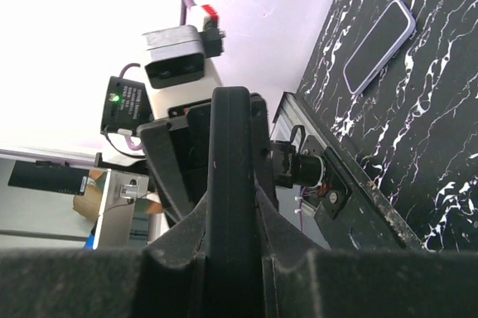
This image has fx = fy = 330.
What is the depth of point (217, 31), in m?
0.23
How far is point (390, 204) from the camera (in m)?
0.46
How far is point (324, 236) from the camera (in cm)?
11.6
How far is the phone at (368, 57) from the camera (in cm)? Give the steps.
Real size ≈ 15.5 cm
Opposite edges: (347, 86), (407, 9)
Size in the image = sqrt((407 - 347)^2 + (86 - 9)^2) = 98 px
Depth = focal length * real size / size in the image = 330 * 15.5 / 98 = 52.2 cm
